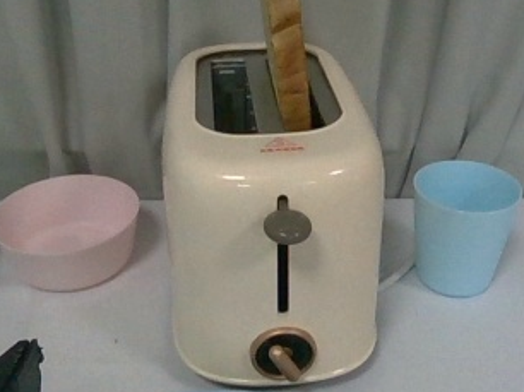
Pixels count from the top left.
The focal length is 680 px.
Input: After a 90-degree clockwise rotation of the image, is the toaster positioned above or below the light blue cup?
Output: above
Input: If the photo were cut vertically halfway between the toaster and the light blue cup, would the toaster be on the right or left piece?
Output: left
